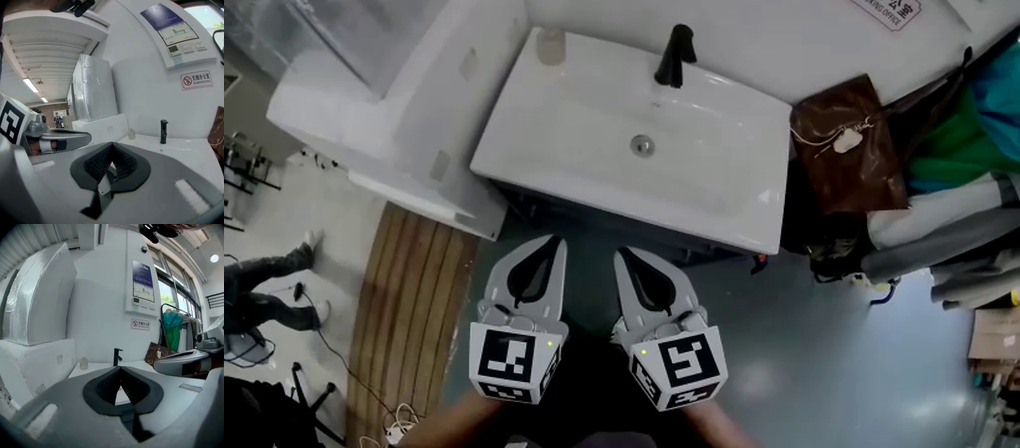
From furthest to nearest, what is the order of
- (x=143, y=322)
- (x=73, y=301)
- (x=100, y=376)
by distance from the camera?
1. (x=143, y=322)
2. (x=73, y=301)
3. (x=100, y=376)

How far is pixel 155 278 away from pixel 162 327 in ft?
2.485

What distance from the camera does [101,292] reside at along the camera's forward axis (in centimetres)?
60.6

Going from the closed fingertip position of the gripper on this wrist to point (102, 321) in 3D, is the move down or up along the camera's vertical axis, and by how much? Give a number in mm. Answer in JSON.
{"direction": "up", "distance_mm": 195}

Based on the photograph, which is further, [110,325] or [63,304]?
[110,325]

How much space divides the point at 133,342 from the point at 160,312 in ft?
1.742

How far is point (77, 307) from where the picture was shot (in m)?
0.577

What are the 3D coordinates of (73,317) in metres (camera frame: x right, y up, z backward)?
(-0.365, 0.174, -0.576)

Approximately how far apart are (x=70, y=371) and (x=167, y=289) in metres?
2.383

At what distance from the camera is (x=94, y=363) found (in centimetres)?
60.3

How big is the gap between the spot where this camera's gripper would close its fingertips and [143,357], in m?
0.722

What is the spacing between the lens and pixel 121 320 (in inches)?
25.58

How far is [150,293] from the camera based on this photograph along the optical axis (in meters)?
0.644

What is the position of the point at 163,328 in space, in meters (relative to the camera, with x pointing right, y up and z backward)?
(0.612, 0.091, -0.652)

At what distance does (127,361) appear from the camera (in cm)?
67.7

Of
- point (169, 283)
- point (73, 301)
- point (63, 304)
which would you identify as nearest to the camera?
point (63, 304)

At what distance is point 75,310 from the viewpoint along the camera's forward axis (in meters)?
0.576

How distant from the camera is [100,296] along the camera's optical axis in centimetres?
60.7

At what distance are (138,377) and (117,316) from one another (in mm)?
628

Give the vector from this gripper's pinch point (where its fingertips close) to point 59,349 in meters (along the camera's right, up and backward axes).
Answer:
(-0.338, -0.027, -0.236)

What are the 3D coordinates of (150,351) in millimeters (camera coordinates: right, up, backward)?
(434, -186, -671)

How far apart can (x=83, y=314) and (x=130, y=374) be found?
25.49 inches

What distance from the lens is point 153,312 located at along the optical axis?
65.7 centimetres

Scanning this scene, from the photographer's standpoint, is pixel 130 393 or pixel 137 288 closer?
pixel 130 393

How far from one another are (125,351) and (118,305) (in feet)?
1.615

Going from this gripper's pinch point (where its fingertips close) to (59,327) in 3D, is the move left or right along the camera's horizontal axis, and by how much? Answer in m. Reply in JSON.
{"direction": "left", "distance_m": 0.402}

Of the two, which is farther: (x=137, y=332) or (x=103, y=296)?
(x=137, y=332)
